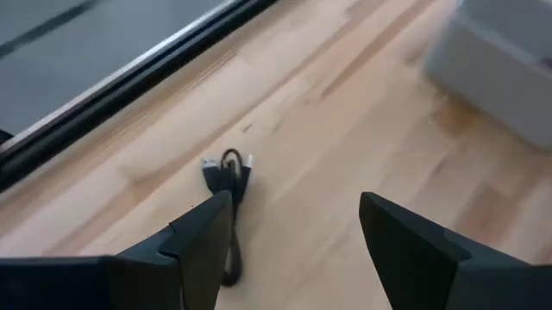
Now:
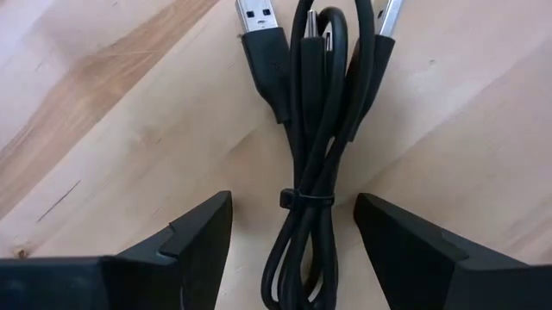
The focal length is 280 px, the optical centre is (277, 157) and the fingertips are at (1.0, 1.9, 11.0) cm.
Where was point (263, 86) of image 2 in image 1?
[210, 185]
